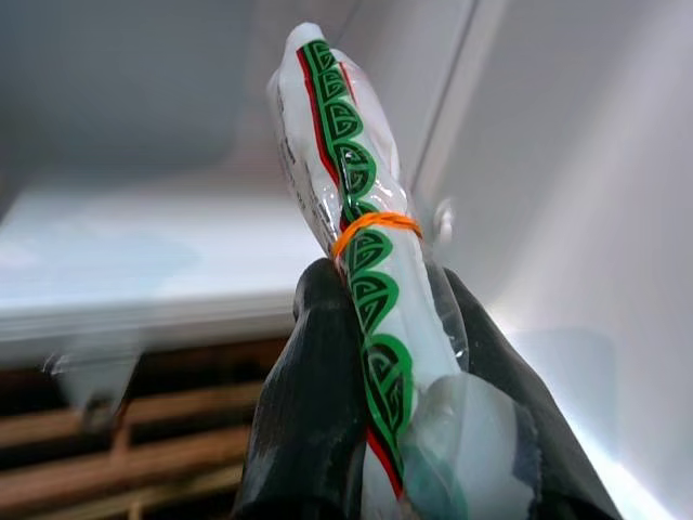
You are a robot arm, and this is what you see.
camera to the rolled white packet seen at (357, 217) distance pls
7.9 cm
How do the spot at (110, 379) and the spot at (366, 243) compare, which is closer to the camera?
the spot at (366, 243)
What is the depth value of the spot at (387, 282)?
6.5 cm
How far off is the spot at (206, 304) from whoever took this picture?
24.4 cm
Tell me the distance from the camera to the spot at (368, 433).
6.1 cm
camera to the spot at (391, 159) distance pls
9.3 cm
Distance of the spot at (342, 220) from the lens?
8.1 cm
